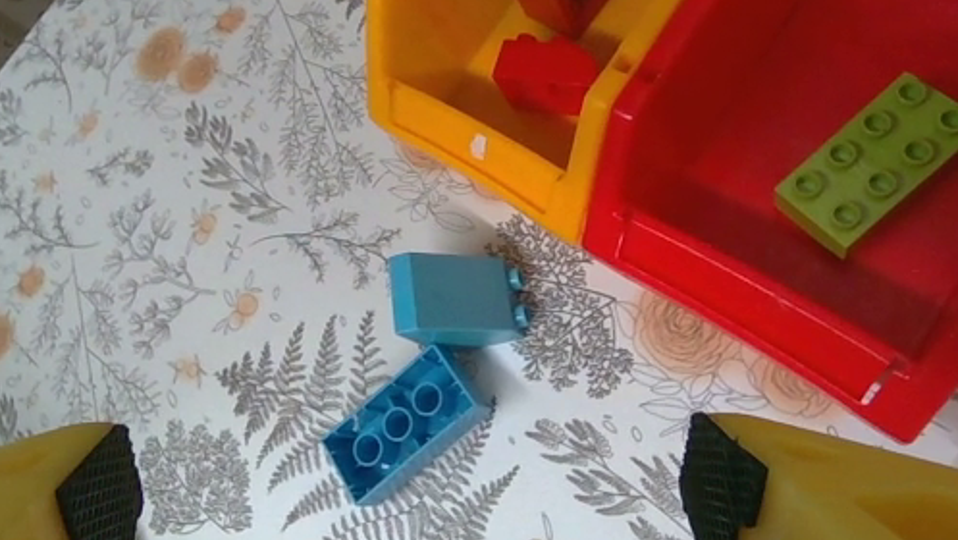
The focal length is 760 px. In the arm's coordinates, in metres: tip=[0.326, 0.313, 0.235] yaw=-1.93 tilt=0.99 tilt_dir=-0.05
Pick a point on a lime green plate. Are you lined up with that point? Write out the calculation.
Lime green plate: pixel (878, 161)
Where the gripper would land if it went straight down: (663, 515)
Offset right in the image ~ 0.096 m
Offset up in the image ~ 0.109 m
Image right, in the arm's axes = (cos(yaw), sin(yaw)) = (cos(-1.93), sin(-1.93)) = (-0.352, -0.936)
Image up, in the arm's axes = (-sin(yaw), cos(yaw)) = (0.936, -0.352)
Move = offset right * image right + offset up * image up = 0.096 * (-0.352, -0.936) + 0.109 * (0.936, -0.352) = (0.068, -0.128) m
New position = tip + move = (0.326, 0.313) + (0.068, -0.128) = (0.394, 0.185) m
Distance to move = sqrt(0.068**2 + (-0.128)**2) = 0.145 m
Lined up (within 0.02 m)? 0.145 >= 0.02, so no
